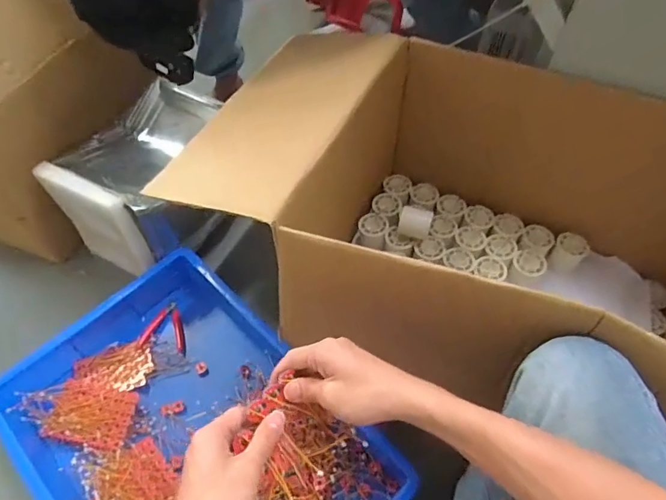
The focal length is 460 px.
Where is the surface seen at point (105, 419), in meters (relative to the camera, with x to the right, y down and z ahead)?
(-0.391, 0.290, 0.782)

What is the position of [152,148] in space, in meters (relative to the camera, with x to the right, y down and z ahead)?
(-0.373, -0.211, 0.944)

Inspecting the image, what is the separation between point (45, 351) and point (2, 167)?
1.123ft

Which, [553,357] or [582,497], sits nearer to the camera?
[582,497]

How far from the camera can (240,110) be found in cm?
63.2

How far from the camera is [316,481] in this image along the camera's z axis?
725 mm

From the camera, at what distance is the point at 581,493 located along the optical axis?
12.82 inches

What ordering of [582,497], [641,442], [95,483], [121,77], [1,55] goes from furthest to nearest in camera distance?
[121,77] → [1,55] → [95,483] → [641,442] → [582,497]

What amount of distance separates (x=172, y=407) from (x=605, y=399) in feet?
2.264

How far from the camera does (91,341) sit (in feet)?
2.761

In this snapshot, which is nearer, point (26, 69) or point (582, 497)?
point (582, 497)

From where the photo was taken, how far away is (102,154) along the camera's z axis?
91.5 centimetres

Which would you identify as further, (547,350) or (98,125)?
(98,125)

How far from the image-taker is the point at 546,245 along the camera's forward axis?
82.1 cm

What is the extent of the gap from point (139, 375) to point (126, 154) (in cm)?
43.6

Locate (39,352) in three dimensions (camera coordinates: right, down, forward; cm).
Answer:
(-50.3, 17.6, 78.2)

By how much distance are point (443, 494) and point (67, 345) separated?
2.271 feet

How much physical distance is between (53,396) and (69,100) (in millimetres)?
548

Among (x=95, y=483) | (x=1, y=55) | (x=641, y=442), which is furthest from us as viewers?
(x=1, y=55)

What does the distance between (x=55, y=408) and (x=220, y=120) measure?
0.568 meters

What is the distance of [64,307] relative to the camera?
1.084 metres

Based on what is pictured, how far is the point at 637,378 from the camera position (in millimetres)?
401

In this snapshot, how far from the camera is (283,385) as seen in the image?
419 millimetres
